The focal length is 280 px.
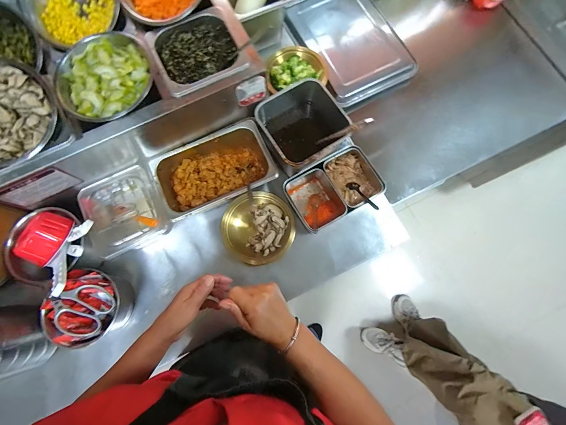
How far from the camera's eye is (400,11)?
99.0 centimetres

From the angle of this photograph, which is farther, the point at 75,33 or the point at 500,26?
the point at 500,26

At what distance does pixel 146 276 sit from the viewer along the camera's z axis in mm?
671

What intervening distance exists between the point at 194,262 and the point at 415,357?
87.2 centimetres

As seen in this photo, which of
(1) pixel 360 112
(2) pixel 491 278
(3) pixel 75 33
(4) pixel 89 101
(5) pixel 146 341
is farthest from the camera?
(2) pixel 491 278

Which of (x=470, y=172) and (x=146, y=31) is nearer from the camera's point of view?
(x=146, y=31)

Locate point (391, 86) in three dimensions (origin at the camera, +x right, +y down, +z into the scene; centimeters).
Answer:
(31.2, -36.3, 79.4)

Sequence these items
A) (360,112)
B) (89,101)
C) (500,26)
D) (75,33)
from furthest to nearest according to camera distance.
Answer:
(500,26) > (360,112) > (75,33) > (89,101)

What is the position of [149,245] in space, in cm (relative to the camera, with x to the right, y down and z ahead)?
(-33.2, 8.3, 68.5)

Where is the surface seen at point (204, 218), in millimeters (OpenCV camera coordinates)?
(-202, 16, 705)

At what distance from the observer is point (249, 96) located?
1.941 feet

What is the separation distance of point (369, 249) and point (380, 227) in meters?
0.06

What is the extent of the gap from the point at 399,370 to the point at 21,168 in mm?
1532

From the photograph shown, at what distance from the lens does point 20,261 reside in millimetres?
607

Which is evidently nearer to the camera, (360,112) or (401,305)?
(360,112)

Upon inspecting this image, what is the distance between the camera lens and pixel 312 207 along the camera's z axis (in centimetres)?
69.1

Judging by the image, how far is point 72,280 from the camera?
0.55m

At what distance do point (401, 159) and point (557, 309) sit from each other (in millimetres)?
1319

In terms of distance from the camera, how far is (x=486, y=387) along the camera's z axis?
81.3 cm

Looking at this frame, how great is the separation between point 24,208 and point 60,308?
8.76 inches

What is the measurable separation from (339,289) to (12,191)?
1292 mm

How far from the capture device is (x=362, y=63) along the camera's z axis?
79.0 cm

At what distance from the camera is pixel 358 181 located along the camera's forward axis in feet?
2.33
